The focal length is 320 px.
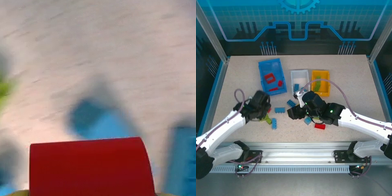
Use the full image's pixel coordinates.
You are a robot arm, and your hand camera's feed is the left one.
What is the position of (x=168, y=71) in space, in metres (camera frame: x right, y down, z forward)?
(0.055, -0.021, 0.250)

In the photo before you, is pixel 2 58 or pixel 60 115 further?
pixel 60 115

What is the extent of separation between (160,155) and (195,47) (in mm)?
94

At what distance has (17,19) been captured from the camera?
0.598 feet

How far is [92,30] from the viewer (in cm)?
20.8

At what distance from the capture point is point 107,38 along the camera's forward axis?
8.48 inches

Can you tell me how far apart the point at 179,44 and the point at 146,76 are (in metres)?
0.038

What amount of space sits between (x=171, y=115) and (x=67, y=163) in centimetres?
19.1

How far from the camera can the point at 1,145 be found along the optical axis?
0.638 ft

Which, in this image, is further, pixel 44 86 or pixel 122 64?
pixel 122 64

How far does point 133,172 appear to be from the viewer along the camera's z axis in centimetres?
8.4

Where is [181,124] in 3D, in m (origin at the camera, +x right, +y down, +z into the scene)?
(0.071, 0.023, 0.271)

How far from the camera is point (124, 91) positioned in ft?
0.764

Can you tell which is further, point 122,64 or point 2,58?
point 122,64

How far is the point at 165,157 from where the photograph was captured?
0.879 ft

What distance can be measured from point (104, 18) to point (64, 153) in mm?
141

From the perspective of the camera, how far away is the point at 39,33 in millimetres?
190

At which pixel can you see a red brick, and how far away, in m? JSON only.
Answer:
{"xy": [88, 185], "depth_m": 0.081}
